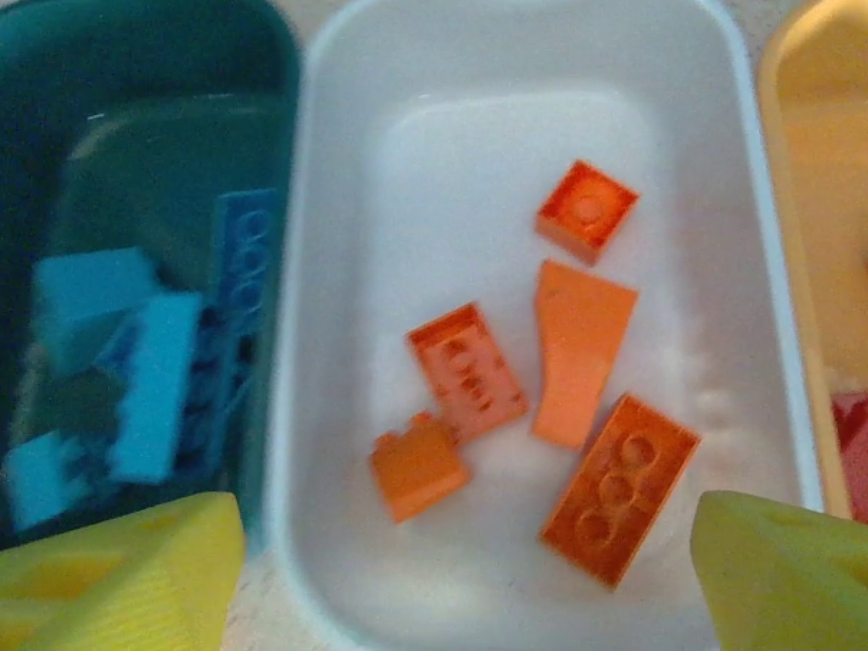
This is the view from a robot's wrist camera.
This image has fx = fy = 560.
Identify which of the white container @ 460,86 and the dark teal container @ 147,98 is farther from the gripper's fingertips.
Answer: dark teal container
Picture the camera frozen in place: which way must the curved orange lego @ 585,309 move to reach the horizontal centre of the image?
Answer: left
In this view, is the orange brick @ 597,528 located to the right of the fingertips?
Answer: Yes.
